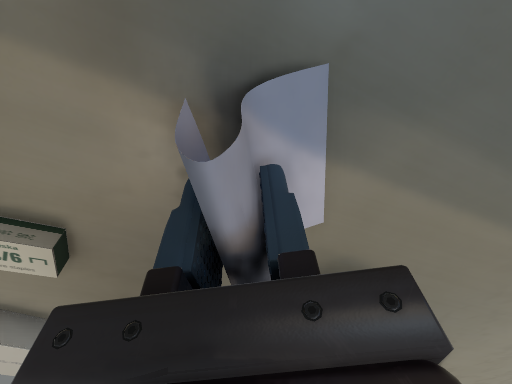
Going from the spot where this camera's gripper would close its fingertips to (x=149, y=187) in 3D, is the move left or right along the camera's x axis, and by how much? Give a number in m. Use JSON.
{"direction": "left", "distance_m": 0.056}

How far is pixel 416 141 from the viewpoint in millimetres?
141

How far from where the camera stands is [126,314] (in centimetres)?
6.4

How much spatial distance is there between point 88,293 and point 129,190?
139mm

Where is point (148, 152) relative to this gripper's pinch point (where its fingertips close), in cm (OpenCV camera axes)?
(-5.0, -2.5, 0.7)

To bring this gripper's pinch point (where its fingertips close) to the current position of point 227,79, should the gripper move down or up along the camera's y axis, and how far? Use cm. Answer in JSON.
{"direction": "up", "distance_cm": 5.5}

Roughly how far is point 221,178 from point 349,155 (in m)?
0.10

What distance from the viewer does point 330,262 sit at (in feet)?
0.70

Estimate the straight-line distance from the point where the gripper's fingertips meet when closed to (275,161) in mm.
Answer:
26

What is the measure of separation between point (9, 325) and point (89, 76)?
265mm

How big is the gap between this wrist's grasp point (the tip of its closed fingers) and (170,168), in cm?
4.6

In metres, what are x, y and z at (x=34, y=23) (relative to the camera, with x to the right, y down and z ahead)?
(-0.086, -0.066, 0.099)

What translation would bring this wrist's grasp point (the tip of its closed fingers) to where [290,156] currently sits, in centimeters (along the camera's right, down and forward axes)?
(2.6, -2.3, 0.5)

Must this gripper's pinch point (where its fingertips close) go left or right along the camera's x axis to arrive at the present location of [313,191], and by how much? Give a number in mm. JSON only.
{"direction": "right", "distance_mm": 44}

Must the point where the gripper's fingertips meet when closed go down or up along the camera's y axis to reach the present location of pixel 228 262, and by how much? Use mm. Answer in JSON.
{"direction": "down", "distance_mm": 24}

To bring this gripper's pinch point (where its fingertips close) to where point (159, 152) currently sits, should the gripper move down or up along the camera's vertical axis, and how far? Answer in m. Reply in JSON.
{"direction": "up", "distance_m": 0.025}

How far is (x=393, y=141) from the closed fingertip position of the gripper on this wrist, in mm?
90

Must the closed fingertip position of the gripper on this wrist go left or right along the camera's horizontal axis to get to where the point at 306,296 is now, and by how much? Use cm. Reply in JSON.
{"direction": "right", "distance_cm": 2.0}

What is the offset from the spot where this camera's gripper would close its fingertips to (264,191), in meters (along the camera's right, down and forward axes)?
(0.011, -0.004, -0.028)

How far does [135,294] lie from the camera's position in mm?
233
